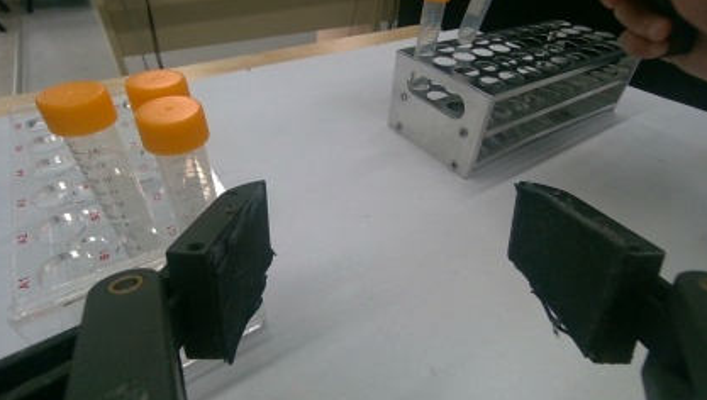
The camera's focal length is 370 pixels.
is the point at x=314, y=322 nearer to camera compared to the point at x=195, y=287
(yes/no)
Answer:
No.
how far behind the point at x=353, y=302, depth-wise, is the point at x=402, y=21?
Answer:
51.4 inches.
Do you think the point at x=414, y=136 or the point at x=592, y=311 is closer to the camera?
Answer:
The point at x=592, y=311.
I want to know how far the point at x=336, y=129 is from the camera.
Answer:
13.8 inches.
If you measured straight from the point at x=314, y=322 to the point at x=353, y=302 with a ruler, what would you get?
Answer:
1.0 inches.
